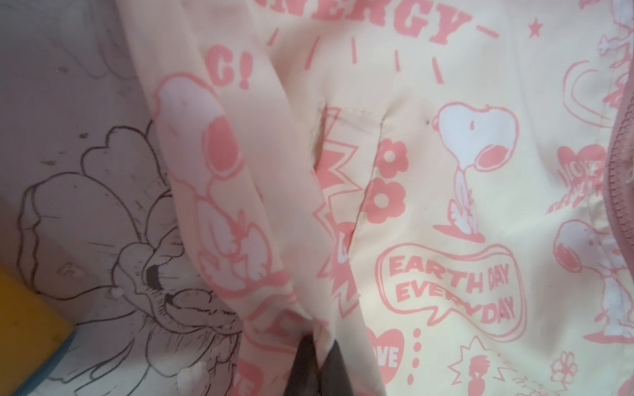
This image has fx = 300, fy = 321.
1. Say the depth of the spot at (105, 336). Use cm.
Roughly 10.3 cm.
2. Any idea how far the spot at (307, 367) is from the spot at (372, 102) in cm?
Roughly 7.9 cm.
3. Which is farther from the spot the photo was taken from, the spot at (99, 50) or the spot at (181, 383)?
The spot at (181, 383).
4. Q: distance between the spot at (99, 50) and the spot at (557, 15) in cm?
Roughly 17.0 cm.
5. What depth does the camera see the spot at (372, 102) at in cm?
Roughly 10.5 cm.
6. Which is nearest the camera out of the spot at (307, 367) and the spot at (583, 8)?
The spot at (307, 367).
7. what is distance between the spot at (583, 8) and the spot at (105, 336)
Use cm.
Roughly 21.9 cm.
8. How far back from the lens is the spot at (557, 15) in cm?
Roughly 12.1 cm.
